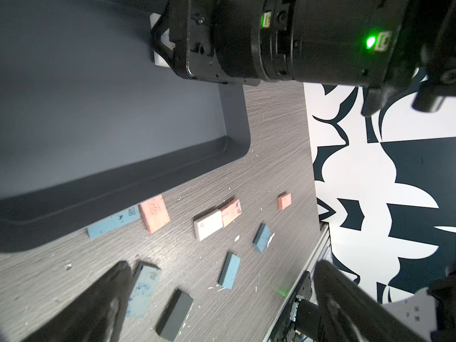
Of the statements the white eraser at (209, 223) is nearer or the green indicator light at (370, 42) is nearer, regarding closeness to the lens, which one is an error? the white eraser is nearer
With x increasing rightward in the image, would sorting the list [the green indicator light, the blue eraser at (230, 270)] by descending x leave it unchanged? yes
Which direction should the green indicator light be nudged, right or left, to bring it sideways toward the blue eraser at (230, 270) in the picture? left
Which of the blue eraser at (230, 270) or the green indicator light could a straight wire from the camera reach only using the longer length? the blue eraser
